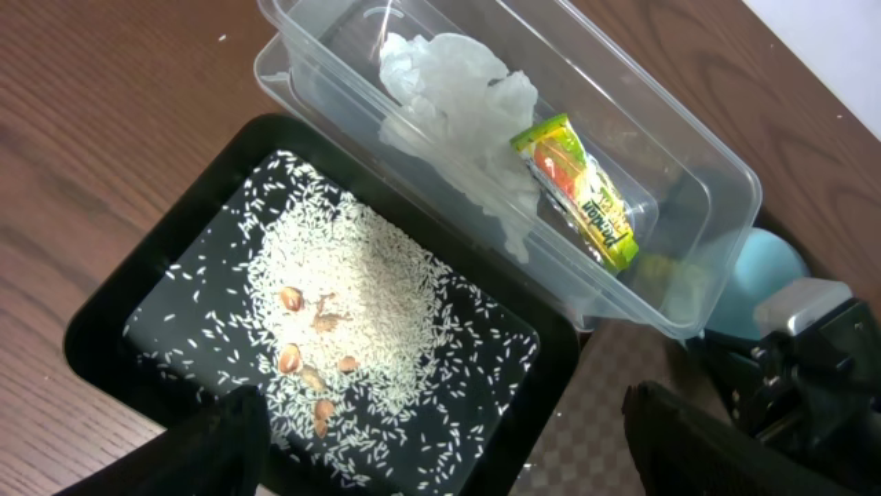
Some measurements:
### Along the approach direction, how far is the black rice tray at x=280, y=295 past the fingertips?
18.5 centimetres

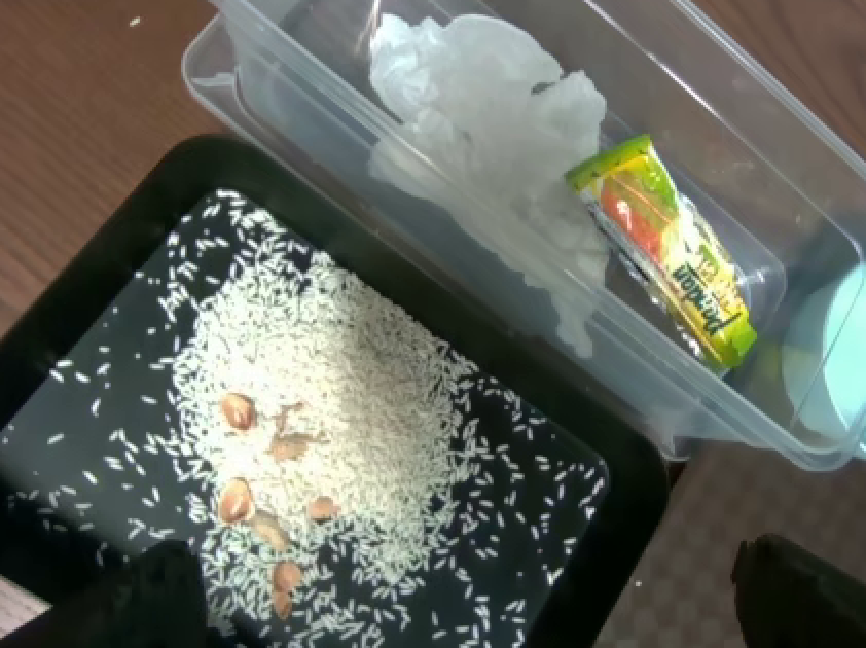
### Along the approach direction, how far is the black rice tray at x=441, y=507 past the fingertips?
18.3 centimetres

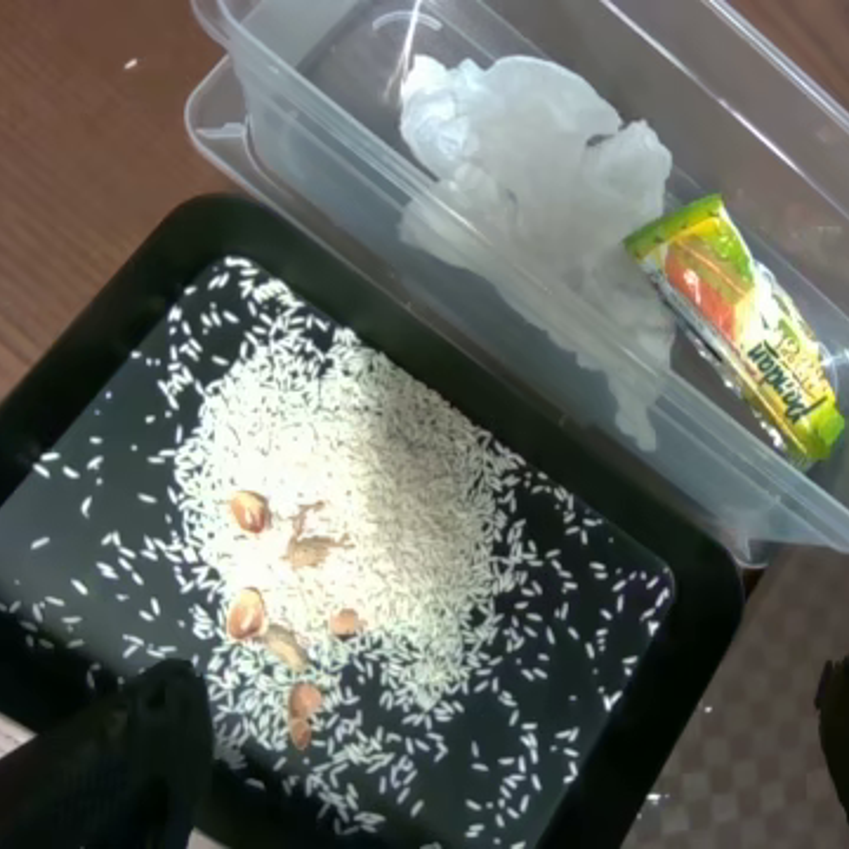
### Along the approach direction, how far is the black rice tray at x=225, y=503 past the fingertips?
18.5 centimetres

